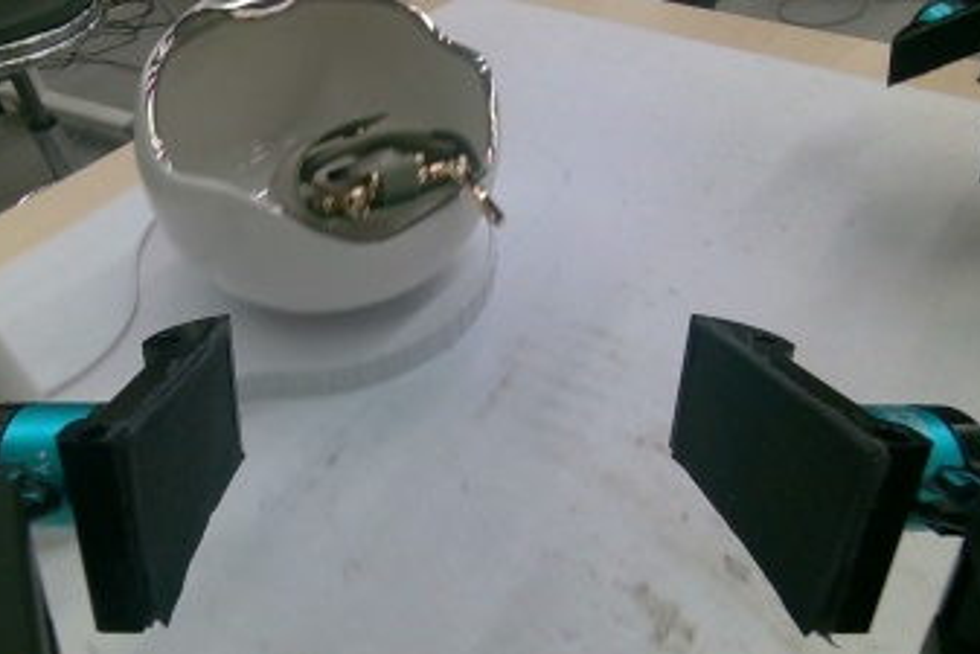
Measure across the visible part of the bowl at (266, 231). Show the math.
Actual size ≈ 12.5 cm
Opposite edges: (138, 156), (495, 156)
Size in the image = 495 − 138 = 357 px
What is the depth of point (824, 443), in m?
0.074
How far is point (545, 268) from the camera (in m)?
0.298
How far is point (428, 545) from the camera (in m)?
0.208
